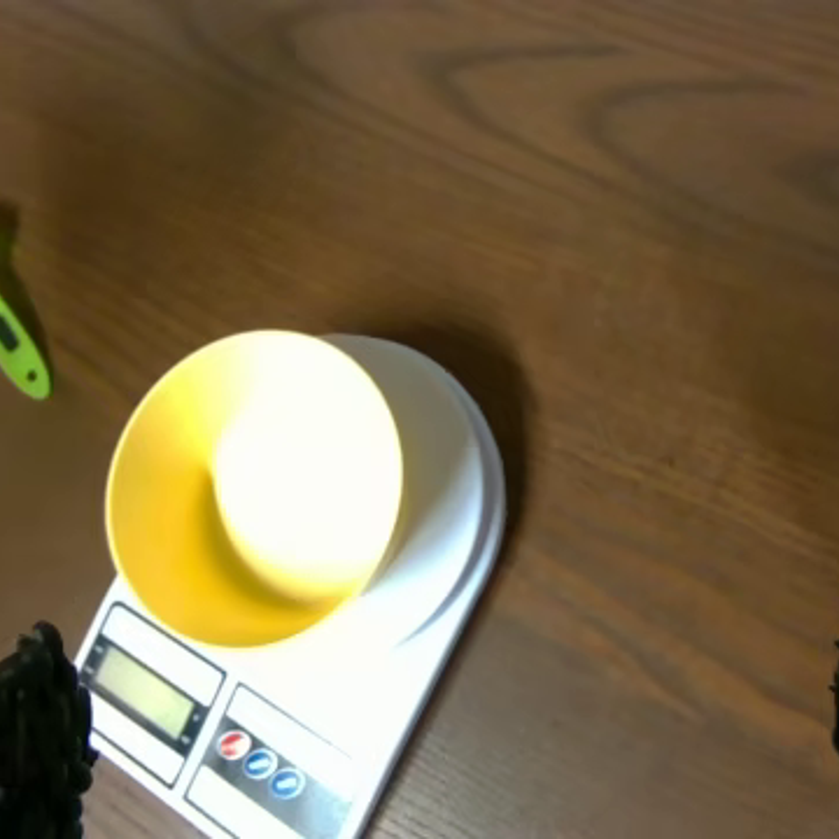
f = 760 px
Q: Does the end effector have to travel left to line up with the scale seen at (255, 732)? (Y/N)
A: Y
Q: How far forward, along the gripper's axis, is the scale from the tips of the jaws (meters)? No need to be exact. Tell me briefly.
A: Roughly 0.16 m ahead of the tips.
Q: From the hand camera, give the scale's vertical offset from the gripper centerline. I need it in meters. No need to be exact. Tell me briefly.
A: About 0.18 m down.
